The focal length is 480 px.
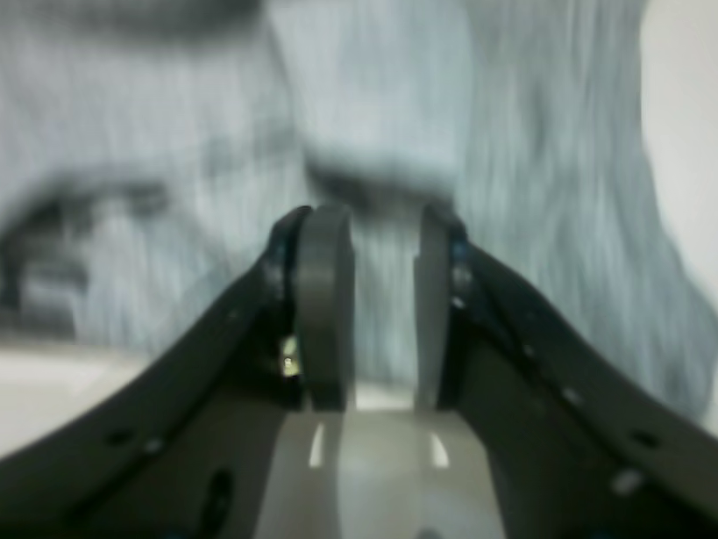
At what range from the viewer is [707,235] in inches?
6.24

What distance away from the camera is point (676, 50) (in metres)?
0.17

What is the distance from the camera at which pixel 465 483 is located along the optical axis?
0.15 metres

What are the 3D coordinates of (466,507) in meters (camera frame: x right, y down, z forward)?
(0.034, 0.076, 0.150)

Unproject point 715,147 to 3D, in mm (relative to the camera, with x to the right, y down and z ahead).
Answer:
(130, -45, 162)

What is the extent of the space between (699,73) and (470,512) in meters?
0.18

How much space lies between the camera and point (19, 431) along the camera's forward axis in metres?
0.15

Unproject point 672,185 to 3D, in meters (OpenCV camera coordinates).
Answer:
(0.110, -0.029, 0.157)

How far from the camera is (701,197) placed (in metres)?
0.16

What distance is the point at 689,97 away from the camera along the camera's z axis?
0.16m

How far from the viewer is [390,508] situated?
0.493 ft

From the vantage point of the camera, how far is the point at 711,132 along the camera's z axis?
162 millimetres

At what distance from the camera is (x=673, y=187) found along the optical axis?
15.6 cm
